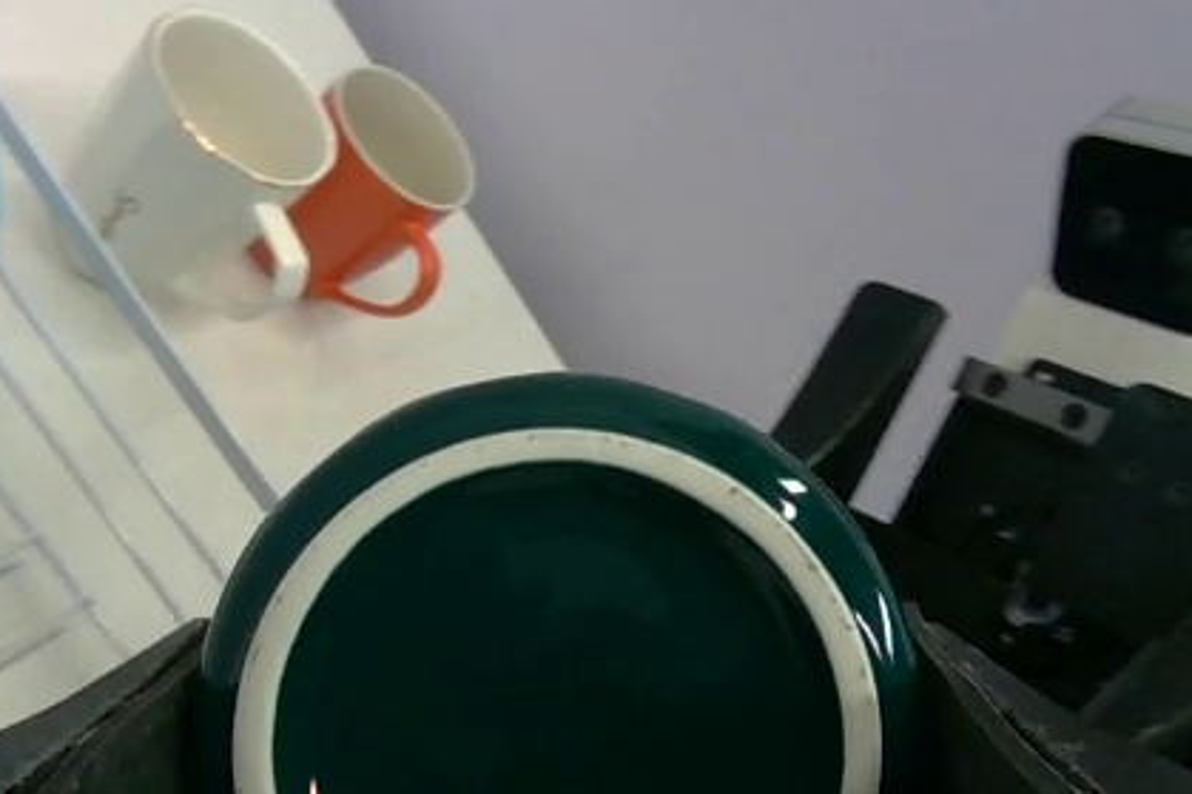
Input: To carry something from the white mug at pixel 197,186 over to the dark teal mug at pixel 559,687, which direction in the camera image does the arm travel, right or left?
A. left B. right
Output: B.
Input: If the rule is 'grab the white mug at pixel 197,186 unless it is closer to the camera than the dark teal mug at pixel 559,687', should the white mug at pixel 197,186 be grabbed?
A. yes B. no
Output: A.
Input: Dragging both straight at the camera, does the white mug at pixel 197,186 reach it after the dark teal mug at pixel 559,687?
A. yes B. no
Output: A.
